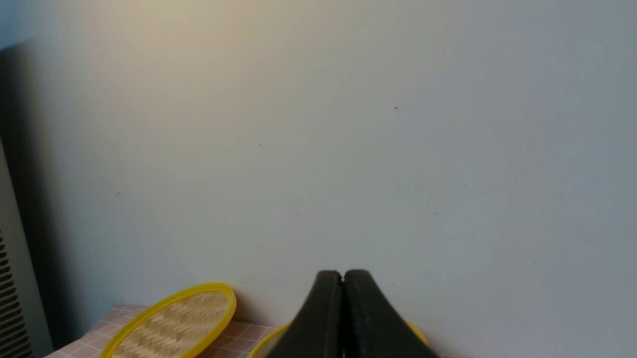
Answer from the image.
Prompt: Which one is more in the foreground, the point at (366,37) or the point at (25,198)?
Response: point at (366,37)

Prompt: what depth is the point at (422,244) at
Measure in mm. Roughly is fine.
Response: 529

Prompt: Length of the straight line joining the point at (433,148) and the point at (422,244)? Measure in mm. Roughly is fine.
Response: 115

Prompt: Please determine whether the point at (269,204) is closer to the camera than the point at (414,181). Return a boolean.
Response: False

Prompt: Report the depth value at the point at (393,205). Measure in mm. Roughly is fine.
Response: 532

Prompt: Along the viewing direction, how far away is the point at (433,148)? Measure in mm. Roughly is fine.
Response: 493

